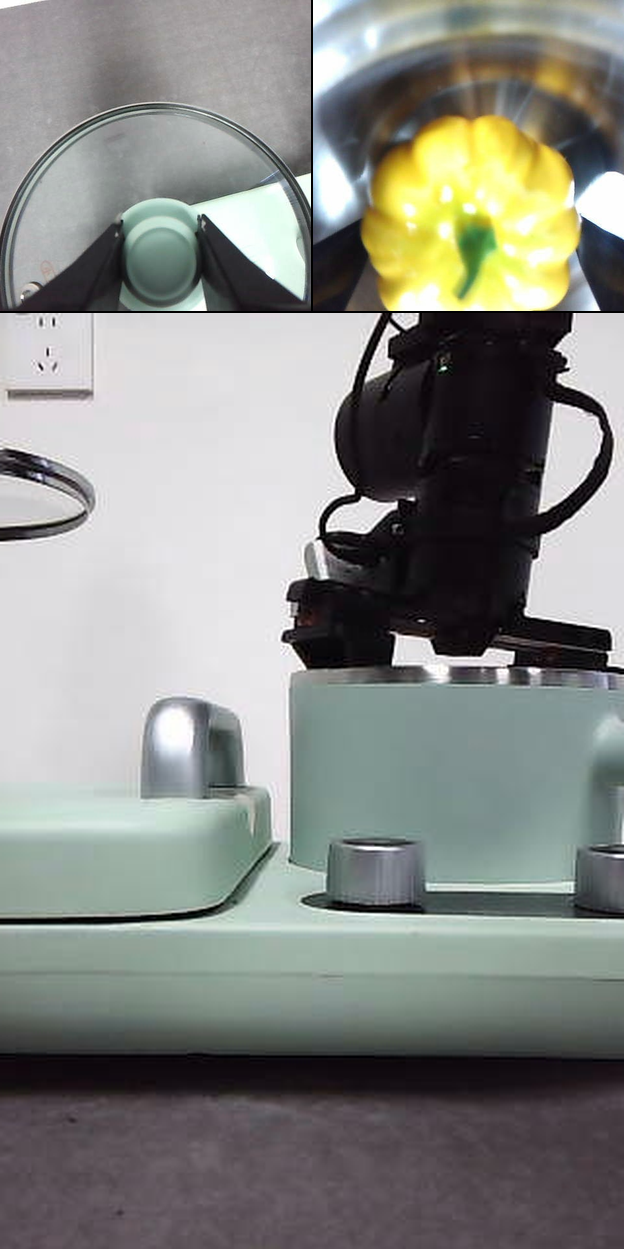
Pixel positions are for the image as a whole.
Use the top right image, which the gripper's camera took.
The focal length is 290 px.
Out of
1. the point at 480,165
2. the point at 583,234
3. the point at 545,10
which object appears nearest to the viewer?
the point at 480,165

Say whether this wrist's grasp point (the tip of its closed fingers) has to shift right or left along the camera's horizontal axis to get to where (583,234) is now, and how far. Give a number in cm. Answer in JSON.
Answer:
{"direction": "right", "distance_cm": 4.0}

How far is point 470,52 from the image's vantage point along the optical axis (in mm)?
138

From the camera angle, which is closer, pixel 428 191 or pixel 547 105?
pixel 428 191

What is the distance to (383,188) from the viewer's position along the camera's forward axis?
3.48 inches

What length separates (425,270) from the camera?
0.087 metres

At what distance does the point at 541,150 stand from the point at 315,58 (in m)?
0.112

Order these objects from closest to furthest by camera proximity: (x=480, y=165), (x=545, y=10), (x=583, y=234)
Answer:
1. (x=480, y=165)
2. (x=583, y=234)
3. (x=545, y=10)

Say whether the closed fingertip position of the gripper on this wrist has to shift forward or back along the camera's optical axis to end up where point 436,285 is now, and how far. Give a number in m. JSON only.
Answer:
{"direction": "back", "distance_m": 0.037}

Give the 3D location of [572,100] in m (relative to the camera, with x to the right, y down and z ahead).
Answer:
(0.052, -0.028, 0.147)

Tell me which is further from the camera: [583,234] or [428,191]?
[583,234]

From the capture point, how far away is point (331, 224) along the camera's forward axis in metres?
0.155

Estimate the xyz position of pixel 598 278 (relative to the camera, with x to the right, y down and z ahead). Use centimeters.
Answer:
(4.5, 4.2, 10.1)

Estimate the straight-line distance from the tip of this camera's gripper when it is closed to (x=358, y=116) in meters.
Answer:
0.077

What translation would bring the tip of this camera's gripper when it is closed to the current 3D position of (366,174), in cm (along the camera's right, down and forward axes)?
(-5.4, -2.0, 2.5)

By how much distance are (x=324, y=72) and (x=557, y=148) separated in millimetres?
119

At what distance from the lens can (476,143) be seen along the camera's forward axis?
0.085 m

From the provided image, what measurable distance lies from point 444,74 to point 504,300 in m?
0.100

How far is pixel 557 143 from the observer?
0.148 meters

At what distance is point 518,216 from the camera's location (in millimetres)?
85

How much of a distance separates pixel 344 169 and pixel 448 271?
0.288ft

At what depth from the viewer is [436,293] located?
0.283 ft

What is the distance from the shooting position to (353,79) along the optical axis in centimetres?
14.0

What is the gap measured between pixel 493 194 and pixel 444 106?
68 mm

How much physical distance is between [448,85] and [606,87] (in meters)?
0.078

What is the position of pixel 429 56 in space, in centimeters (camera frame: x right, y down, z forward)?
(-1.8, -4.7, 13.8)

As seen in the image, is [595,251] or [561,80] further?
[561,80]
